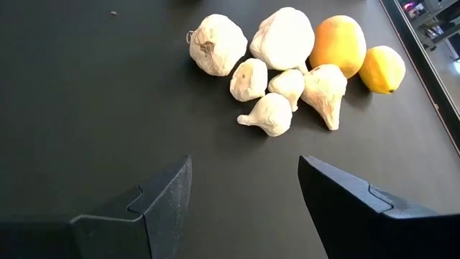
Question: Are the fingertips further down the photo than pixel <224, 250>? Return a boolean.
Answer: False.

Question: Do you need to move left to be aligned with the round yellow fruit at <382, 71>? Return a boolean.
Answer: False

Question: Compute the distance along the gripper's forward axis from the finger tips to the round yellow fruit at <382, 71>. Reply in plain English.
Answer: The fingertips would draw level with the round yellow fruit at <382, 71> after a forward move of 7.8 inches.

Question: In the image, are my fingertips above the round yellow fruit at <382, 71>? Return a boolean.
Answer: False.

